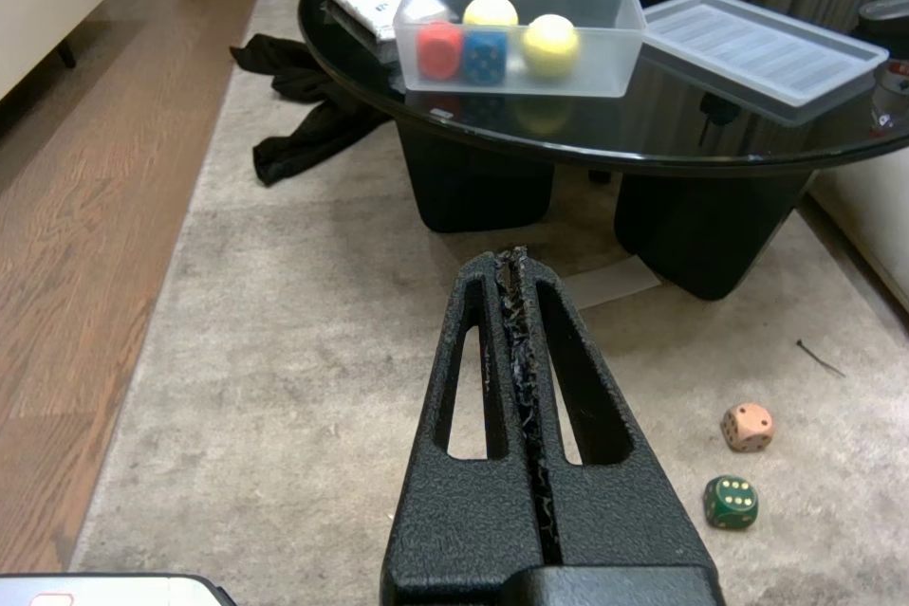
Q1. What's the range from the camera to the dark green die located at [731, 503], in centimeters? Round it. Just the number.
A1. 71

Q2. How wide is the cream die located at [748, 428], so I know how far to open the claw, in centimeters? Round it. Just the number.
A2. 6

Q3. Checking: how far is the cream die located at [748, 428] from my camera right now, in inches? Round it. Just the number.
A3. 31

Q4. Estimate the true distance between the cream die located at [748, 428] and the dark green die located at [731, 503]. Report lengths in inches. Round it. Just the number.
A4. 5

